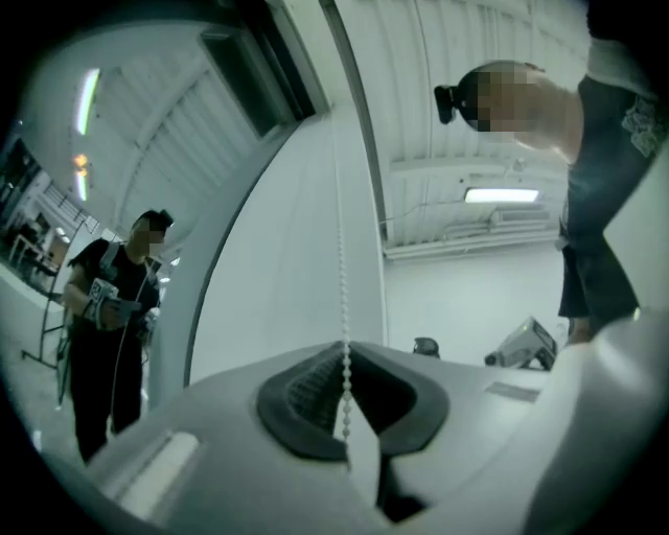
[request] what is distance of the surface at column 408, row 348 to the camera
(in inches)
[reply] 72.8 inches
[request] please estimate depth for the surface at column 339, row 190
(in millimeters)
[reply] 278 millimeters
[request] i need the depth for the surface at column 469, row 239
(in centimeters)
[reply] 190.4 centimeters
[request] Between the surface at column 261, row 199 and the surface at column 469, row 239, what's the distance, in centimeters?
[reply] 263.1 centimeters
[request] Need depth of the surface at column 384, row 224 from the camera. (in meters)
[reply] 2.059 meters
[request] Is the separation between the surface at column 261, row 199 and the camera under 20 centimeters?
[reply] no
